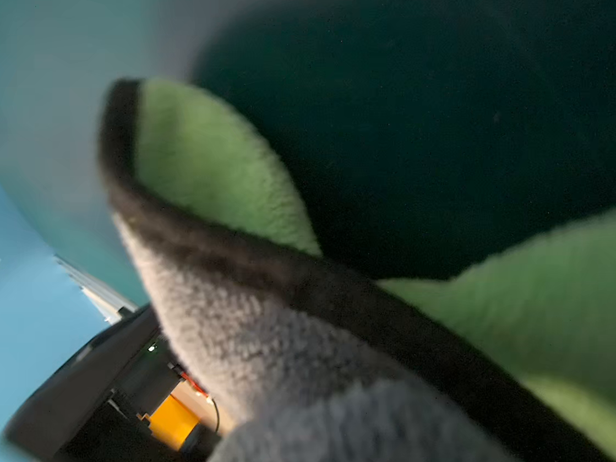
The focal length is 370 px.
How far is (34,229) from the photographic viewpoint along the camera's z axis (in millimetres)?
560

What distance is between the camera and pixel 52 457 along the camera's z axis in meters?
0.124

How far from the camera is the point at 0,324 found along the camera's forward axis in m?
0.575

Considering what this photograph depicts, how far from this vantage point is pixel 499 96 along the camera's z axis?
64mm

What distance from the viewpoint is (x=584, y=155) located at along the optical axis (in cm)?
6.2

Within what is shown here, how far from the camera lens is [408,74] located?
0.230 ft

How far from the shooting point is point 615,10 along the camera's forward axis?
0.051 metres
